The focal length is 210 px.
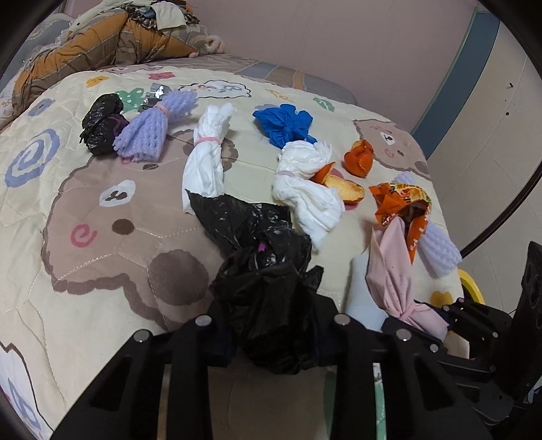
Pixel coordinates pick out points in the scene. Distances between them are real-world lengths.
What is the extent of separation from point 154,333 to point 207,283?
4.6cm

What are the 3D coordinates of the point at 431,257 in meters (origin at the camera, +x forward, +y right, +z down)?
(0.197, 0.194, 0.033)

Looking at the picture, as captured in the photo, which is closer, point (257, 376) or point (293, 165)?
point (257, 376)

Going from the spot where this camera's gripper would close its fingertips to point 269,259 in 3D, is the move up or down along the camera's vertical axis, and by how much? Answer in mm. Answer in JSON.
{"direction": "up", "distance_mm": 19}

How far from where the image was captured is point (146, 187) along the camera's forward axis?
0.523ft

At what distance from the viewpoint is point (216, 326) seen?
0.077m

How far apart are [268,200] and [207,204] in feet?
0.244

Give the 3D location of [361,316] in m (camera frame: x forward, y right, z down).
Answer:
(0.125, 0.063, 0.060)

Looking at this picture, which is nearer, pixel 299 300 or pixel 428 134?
pixel 299 300

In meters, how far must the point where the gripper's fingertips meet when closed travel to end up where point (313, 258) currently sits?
0.043

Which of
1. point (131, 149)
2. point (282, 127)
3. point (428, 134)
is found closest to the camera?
point (131, 149)

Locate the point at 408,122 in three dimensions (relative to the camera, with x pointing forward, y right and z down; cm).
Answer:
(126.9, 112.3, -88.8)

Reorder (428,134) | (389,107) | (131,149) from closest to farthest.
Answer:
(131,149), (428,134), (389,107)

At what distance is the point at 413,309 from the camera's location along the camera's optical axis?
12.8cm

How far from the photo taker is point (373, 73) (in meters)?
1.076

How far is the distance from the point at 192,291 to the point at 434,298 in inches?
9.80

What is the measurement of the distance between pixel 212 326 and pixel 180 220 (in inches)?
3.72

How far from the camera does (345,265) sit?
162 mm

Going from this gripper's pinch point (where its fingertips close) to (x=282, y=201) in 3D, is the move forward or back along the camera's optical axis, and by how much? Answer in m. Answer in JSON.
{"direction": "forward", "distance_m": 0.053}

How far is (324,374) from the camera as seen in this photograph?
0.102 m

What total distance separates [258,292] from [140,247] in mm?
86

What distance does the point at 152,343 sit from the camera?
63mm

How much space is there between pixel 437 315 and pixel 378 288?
0.063 m

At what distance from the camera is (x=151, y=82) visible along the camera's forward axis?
312mm

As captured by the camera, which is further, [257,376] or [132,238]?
[132,238]

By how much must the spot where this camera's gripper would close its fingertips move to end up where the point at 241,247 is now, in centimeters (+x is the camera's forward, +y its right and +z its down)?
(-1.0, -1.7, -2.5)

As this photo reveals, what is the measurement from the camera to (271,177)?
0.693 ft
